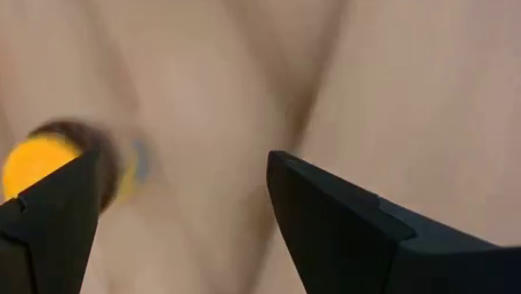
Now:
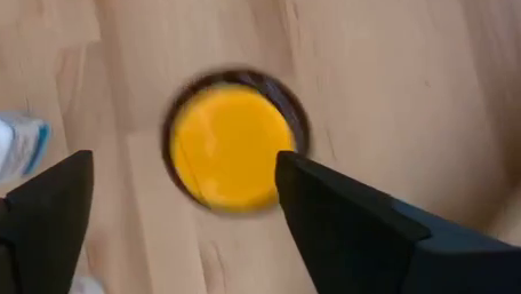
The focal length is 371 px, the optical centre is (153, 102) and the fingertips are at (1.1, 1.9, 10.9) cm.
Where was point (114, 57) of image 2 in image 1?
[5, 129]
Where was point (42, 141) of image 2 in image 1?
out of view
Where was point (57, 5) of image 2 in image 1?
out of view
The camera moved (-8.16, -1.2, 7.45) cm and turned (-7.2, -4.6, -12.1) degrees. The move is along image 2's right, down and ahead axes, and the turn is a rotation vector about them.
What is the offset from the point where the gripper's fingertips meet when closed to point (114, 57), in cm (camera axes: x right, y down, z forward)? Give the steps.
Match in image 1: (5, 129)
Lens distortion: small
Corrected for the turn = (5, 129) rotated by (7.2, 4.6, 12.1) degrees = (40, 55)
Shift in x = 40 - 114 = -74 px
Pixels from centre = 40 - 153 = -113 px
Depth = (focal length * move right - pixels from centre * move ahead) / shift = (371 * (-8.16) - (-113) * 7.45) / (-74) = (-3027.36 - (-841.85)) / (-74) = -2185.51 / (-74) = 29.5 cm
Right of the camera = (x - centre x) * depth / focal length = (114 - 153) * 29.5 / 371 = -3.1 cm
Down from the camera = (y - centre y) * depth / focal length = (57 - 102) * 29.5 / 371 = -3.6 cm
From the fingertips = (right, down, depth) - fingertips = (-3.1, -3.6, 29.5) - (1.1, 1.9, 10.9) = (-4.2, -5.5, 18.6) cm
Between the fingers? no
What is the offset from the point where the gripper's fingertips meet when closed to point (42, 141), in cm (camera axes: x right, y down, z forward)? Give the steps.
Match in image 1: out of view, so can't triangulate
Depth by eye ~ 29.9 cm
Right of the camera = (x - centre x) * depth / focal length = (42 - 153) * 29.9 / 371 = -8.9 cm
Down from the camera = (y - centre y) * depth / focal length = (141 - 102) * 29.9 / 371 = 3.1 cm
From the fingertips = (right, down, depth) - fingertips = (-8.9, 3.1, 29.9) - (1.1, 1.9, 10.9) = (-10.0, 1.2, 19.0) cm
Between the fingers? no
